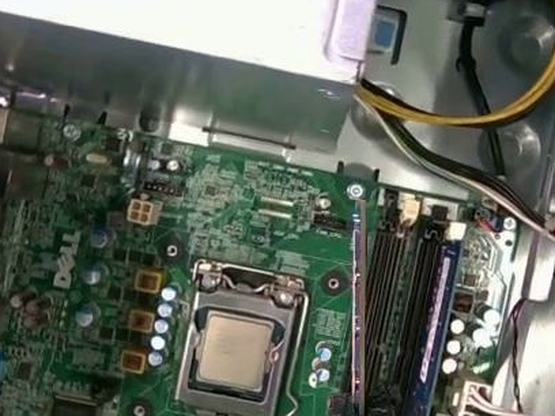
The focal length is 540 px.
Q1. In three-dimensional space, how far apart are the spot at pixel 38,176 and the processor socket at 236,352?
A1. Roughly 11.8 centimetres.

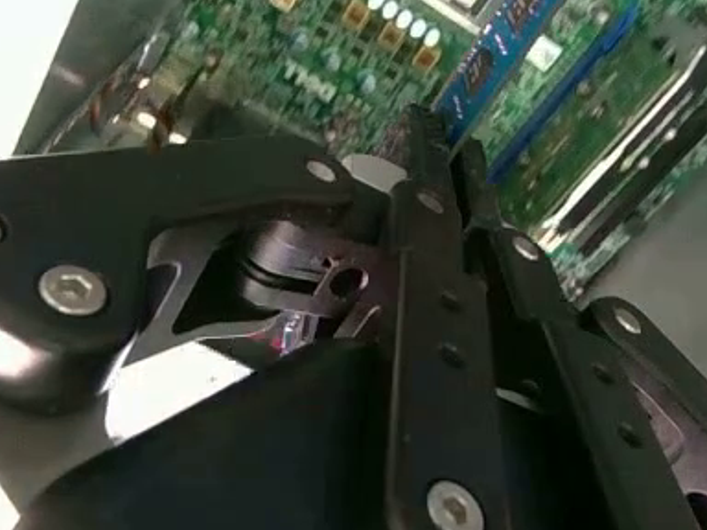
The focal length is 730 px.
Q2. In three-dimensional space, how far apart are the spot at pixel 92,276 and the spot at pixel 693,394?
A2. Roughly 8.7 centimetres.

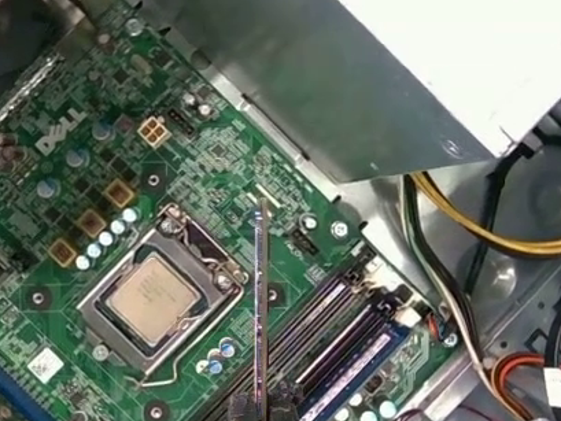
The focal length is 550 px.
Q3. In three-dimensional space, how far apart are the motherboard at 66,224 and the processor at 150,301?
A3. Roughly 5.2 centimetres.

